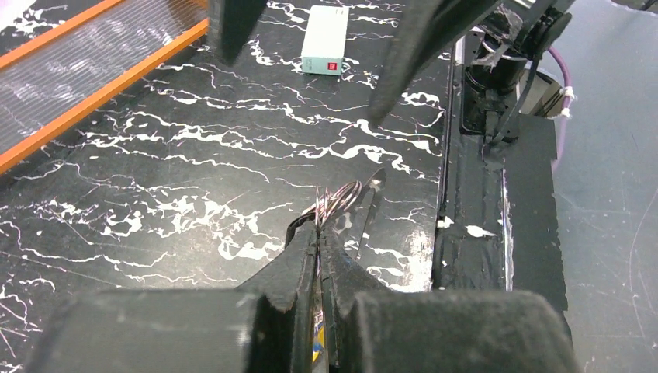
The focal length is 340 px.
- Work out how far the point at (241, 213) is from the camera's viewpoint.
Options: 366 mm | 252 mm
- 366 mm
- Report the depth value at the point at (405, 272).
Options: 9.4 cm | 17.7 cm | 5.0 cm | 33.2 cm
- 33.2 cm
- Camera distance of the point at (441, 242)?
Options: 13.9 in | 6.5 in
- 13.9 in
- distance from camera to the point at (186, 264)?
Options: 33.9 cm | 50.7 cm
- 33.9 cm
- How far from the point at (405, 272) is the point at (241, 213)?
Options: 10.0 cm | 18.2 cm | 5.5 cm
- 18.2 cm
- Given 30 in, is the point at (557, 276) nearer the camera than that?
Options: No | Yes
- Yes
